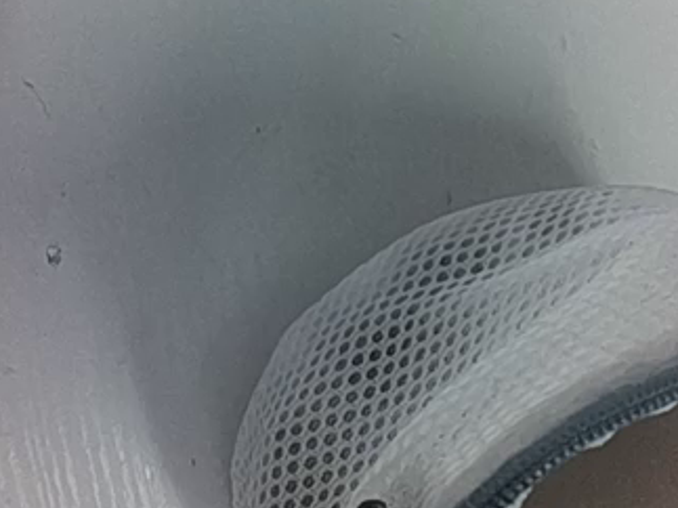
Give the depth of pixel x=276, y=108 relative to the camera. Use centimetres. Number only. 18.6
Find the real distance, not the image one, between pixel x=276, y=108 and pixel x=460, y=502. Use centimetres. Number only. 13.0
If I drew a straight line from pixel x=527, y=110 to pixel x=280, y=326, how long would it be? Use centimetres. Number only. 9.7
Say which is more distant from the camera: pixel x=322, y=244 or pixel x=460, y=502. pixel x=322, y=244
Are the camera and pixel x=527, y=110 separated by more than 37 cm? nope
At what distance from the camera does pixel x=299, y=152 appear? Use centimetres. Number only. 18.9
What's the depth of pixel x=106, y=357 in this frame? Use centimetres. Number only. 17.8
